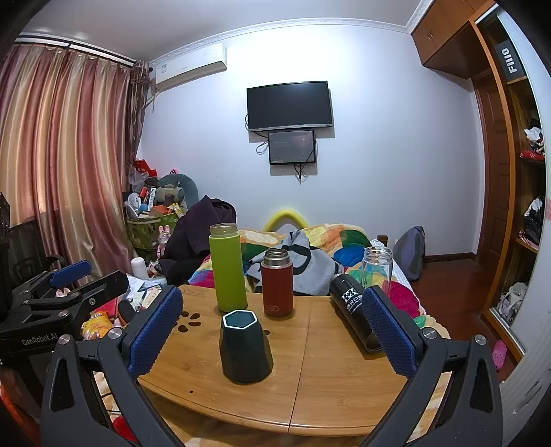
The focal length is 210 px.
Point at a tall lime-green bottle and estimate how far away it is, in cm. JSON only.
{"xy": [227, 268], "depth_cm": 40.1}
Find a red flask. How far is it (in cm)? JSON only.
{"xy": [276, 283], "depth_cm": 38.2}
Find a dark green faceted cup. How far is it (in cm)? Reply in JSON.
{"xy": [245, 347], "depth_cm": 22.7}
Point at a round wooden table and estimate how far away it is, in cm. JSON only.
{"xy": [331, 371], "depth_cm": 24.2}
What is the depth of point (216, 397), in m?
0.20
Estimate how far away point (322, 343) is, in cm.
30.7
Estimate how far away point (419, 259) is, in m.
1.48
